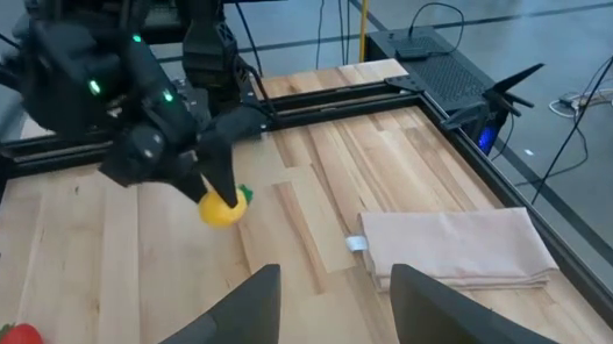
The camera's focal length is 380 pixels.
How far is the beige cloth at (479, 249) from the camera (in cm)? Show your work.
True span ≈ 23.1 cm
Endpoints: (363, 253), (544, 247)
Span in the image = sqrt((544 - 363)^2 + (253 - 247)^2) = 181 px
Depth = focal length * true span / span in the image = 380 * 23.1 / 181 = 48.5 cm
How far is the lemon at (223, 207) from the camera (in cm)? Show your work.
True span ≈ 6.1 cm
Endpoints: (199, 212), (248, 203)
Span in the image = sqrt((248 - 199)^2 + (212 - 203)^2) = 50 px
Depth = focal length * true span / span in the image = 380 * 6.1 / 50 = 46.4 cm
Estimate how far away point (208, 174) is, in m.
0.408
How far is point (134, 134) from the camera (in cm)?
34.5
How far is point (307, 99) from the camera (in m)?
0.717
